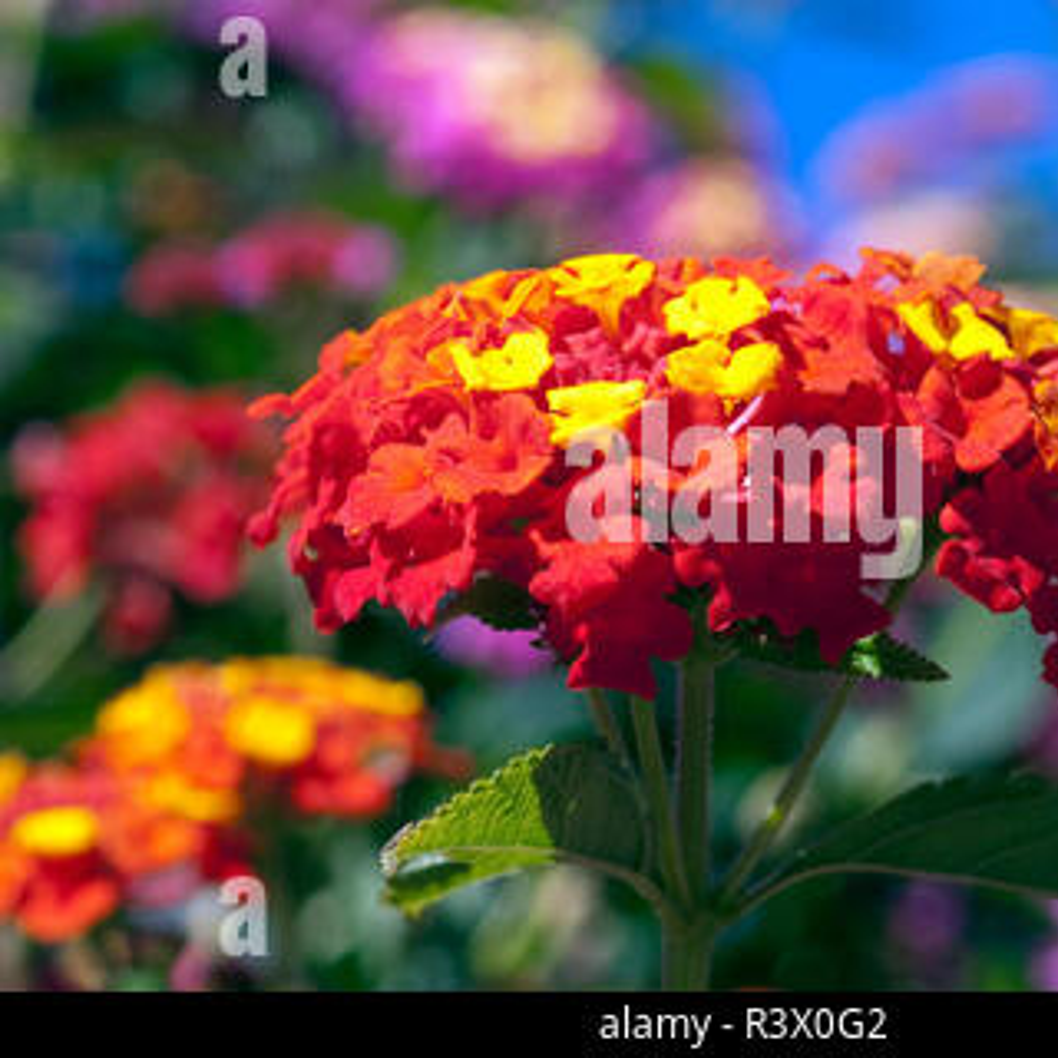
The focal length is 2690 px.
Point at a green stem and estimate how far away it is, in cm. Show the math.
Pixel: (695, 768)
Endpoints: (695, 659), (699, 900)
Span in the image = √((699 − 695)² + (900 − 659)²) = 241 px
Actual span ≈ 1.2 cm
Depth = focal length × actual span / span in the image = 2690 × 1.2 / 241 = 13.4 cm
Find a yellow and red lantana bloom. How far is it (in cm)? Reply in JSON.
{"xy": [729, 358], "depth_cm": 12.9}
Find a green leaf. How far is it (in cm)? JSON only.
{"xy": [1026, 851], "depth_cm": 13.9}
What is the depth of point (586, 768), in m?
0.133
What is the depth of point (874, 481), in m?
0.126
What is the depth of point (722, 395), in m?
0.127
